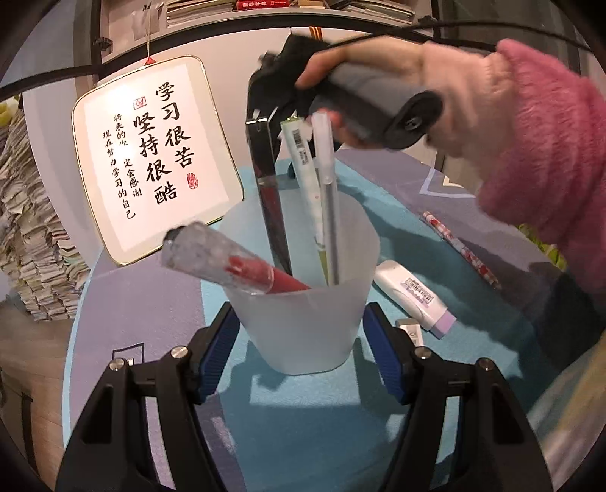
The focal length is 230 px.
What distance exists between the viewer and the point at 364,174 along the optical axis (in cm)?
34.9

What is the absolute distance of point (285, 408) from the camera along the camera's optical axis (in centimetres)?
11.7

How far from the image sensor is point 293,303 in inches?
3.09

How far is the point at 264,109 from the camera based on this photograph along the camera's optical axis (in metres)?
0.181

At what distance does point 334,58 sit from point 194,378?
6.77 inches

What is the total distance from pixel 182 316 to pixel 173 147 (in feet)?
0.634

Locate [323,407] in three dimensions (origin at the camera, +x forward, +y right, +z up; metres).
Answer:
(0.117, 0.012, -0.098)

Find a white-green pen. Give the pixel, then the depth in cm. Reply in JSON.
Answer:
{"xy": [306, 178], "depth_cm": 11.0}

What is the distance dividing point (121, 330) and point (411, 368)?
8.97 inches

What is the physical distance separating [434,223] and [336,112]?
0.189 meters

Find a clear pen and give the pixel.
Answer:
(328,189)

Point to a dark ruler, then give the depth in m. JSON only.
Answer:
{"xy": [270, 197], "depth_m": 0.108}

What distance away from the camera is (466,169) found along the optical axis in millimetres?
708

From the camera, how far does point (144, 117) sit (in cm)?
19.8

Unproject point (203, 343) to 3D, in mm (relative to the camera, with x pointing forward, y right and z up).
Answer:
(81, -40, -38)

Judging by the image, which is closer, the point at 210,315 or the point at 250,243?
the point at 250,243

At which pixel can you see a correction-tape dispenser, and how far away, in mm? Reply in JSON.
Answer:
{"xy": [414, 297], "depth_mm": 156}

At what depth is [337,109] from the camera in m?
0.117

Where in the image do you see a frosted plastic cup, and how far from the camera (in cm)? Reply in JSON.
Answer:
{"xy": [303, 310], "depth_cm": 8.2}

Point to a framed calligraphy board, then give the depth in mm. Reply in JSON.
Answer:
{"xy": [151, 151], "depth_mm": 213}

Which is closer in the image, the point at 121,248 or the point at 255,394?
the point at 255,394

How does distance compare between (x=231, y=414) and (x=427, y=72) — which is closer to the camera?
(x=427, y=72)

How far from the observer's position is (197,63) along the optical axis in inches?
8.36
